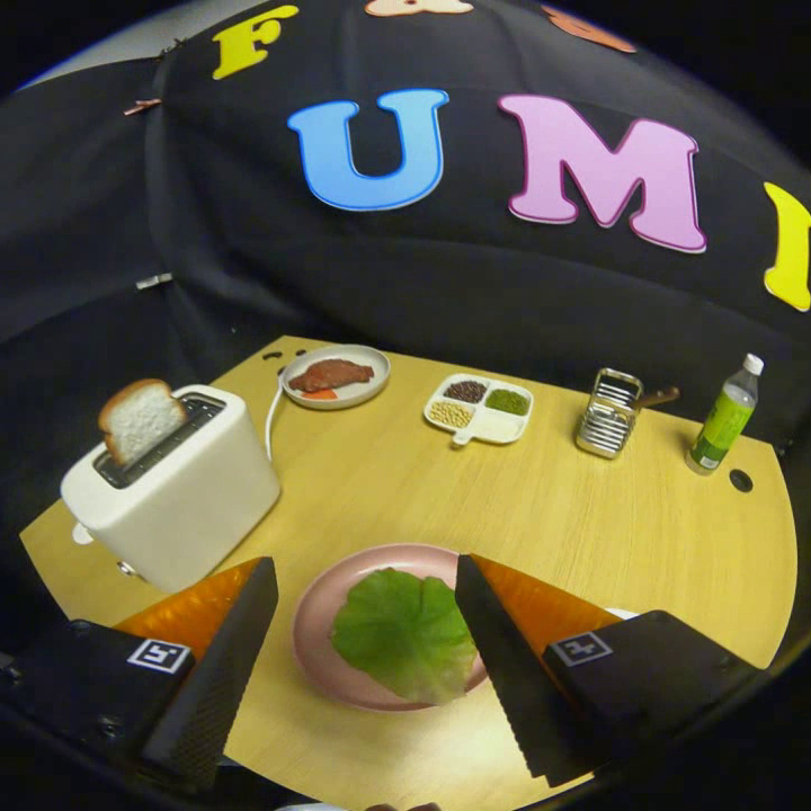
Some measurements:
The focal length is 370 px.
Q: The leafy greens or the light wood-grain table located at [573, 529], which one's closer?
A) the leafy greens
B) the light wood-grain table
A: A
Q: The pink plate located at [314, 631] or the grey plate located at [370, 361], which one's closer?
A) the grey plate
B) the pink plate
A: B
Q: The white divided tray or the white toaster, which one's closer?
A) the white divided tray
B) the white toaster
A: B
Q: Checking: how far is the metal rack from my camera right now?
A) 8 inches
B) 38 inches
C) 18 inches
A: C
